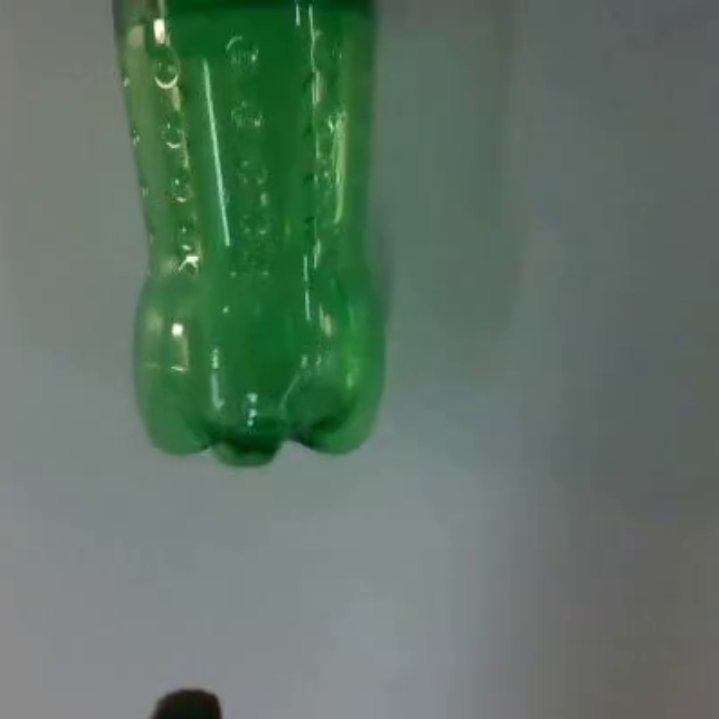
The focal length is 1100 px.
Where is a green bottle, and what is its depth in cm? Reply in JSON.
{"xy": [246, 91], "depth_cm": 23.6}
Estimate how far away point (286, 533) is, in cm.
31.0
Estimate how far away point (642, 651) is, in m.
0.302
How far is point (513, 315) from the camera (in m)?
0.289
